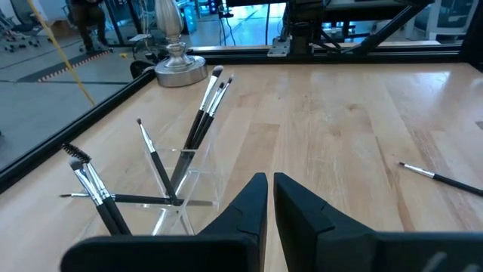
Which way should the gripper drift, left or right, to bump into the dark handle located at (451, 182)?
right
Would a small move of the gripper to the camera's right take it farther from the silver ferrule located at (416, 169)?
no
